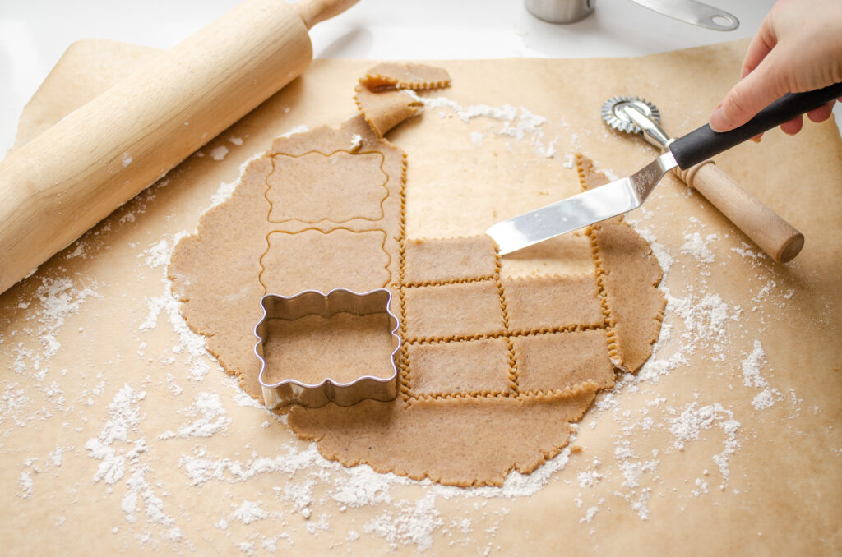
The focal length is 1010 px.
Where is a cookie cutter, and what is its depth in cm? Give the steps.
Location: (328, 384)
Endpoints: (259, 379), (395, 315)
Size in pixels = √((395 - 259)² + (379 - 315)²) = 150 px
True size ≈ 7.3 cm
Depth = focal length · true size / size in pixels = 1010 · 7.3 / 150 = 49.2 cm
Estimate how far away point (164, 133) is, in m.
0.548
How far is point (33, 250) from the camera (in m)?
0.515
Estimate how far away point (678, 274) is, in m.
0.535
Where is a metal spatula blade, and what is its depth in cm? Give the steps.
Location: (580, 209)
Endpoints: (497, 242), (676, 165)
Size in pixels = √((676 - 497)² + (242 - 165)²) = 195 px
True size ≈ 10.2 cm
Depth = focal length · true size / size in pixels = 1010 · 10.2 / 195 = 52.8 cm
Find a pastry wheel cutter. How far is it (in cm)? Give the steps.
Location: (710, 181)
Endpoints: (608, 98), (798, 253)
Size in pixels = √((798 - 608)² + (253 - 98)²) = 245 px
True size ≈ 13.1 cm
Depth = focal length · true size / size in pixels = 1010 · 13.1 / 245 = 54.0 cm
